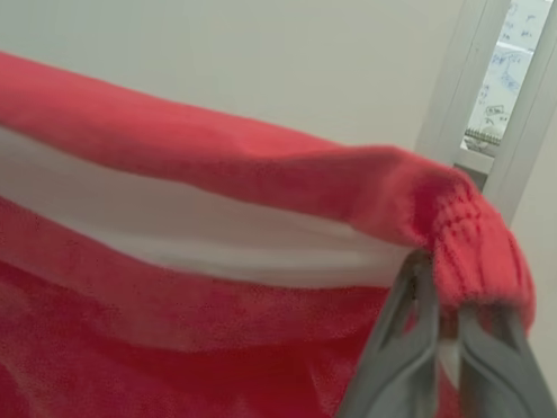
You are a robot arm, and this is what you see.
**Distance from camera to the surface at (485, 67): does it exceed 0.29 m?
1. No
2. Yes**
2. Yes

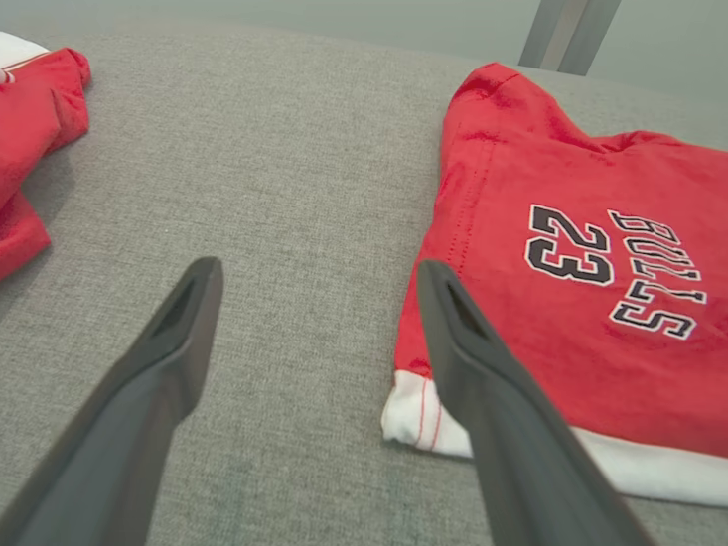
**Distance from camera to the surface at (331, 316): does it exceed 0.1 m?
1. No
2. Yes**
2. Yes

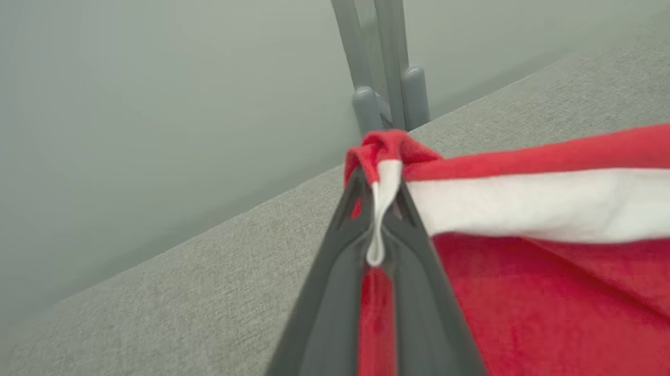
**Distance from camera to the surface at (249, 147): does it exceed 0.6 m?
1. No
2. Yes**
1. No

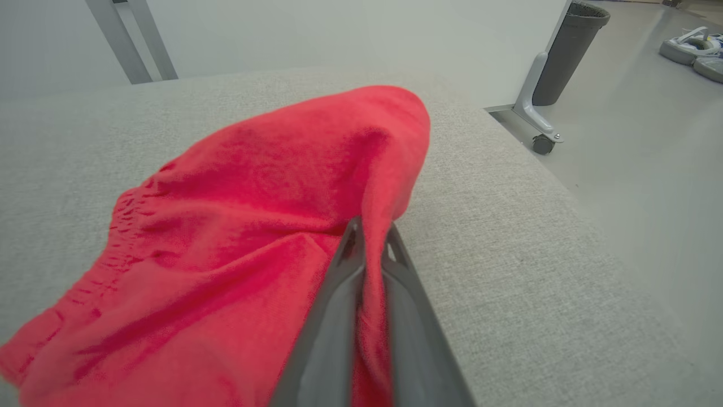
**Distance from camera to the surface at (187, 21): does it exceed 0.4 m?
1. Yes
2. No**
1. Yes

